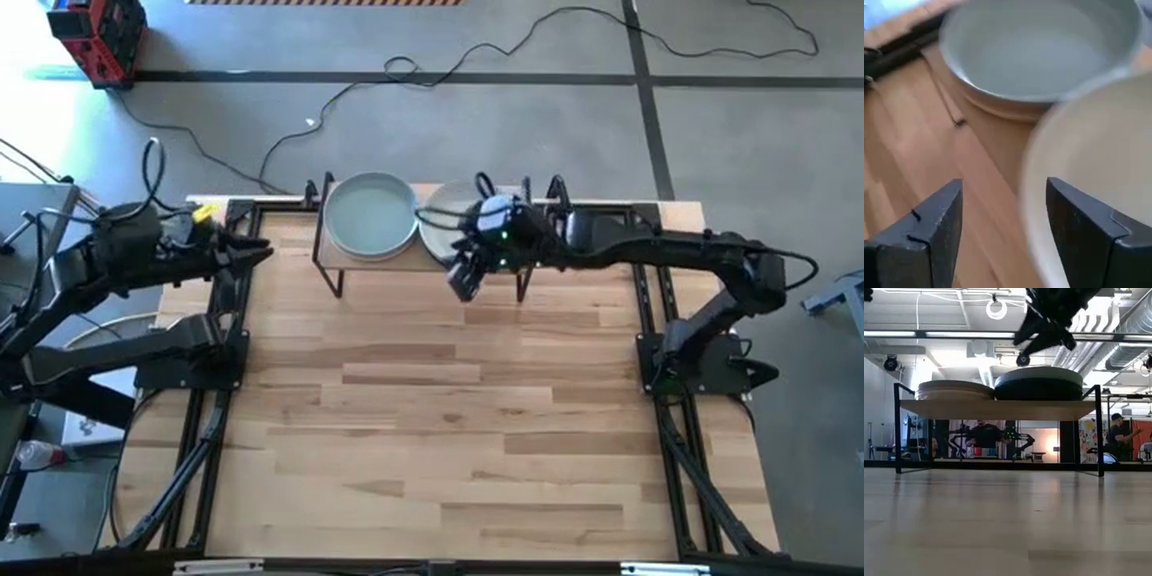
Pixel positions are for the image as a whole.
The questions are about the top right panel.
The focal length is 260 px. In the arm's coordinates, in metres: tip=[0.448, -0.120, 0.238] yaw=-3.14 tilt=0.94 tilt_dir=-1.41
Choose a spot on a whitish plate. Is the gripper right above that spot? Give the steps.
Whitish plate: pixel (1144, 160)
Spot straight below the gripper: (1030, 266)
Gap right in the picture ≈ 0.088 m
Gap up in the picture ≈ 0.042 m
Picture right, in the arm's axes = (cos(yaw), sin(yaw)) = (cos(-3.14), sin(-3.14)) = (-1.000, -0.002)
Picture up, in the arm's axes = (-sin(yaw), cos(yaw)) = (0.002, -1.000)
Move = gap right · picture right + gap up · picture up = 0.088 · (-1.000, -0.002) + 0.042 · (0.002, -1.000) = (-0.088, -0.042) m
New position = tip + move = (0.448, -0.120) + (-0.088, -0.042) = (0.360, -0.162) m
Distance to move = √((-0.088)² + (-0.042)²) = 0.098 m
Lined up (within 0.02 m)? 0.098 ≥ 0.02, so no
